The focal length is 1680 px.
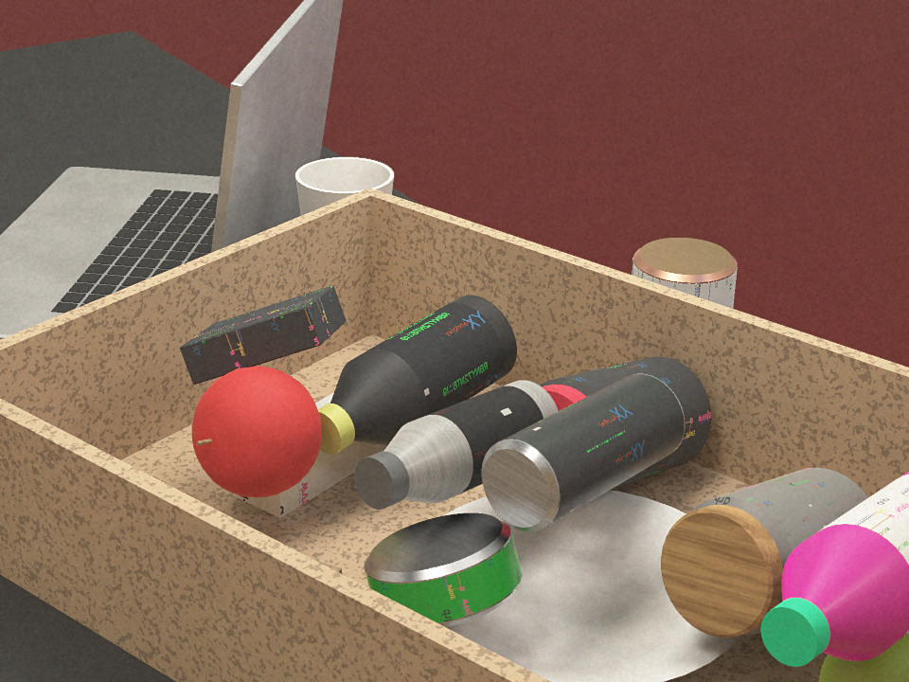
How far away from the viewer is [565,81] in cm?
413.6

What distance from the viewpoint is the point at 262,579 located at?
851 millimetres

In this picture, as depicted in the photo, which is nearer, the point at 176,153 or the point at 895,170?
the point at 176,153

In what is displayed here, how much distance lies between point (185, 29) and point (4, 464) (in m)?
3.64

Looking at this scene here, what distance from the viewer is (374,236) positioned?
4.204 feet

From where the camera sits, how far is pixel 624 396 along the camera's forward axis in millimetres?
967

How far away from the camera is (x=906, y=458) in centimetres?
104.2

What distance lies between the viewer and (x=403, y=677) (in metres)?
0.80

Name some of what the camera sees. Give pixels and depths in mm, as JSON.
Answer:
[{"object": "can", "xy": [447, 566], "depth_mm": 903}, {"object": "bottle", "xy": [449, 446], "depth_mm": 948}]

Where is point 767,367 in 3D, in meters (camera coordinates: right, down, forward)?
(0.202, 0.017, 1.086)

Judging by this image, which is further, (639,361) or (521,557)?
(639,361)

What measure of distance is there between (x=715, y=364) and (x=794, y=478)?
16.7 centimetres

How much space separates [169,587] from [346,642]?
0.13m

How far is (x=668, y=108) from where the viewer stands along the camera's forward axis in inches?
156.30

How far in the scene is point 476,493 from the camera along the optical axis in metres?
1.11

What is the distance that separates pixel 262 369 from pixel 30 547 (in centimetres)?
17.2

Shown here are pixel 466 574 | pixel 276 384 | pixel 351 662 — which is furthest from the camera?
pixel 276 384

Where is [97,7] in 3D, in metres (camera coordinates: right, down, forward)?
(-0.991, -0.925, 4.661)
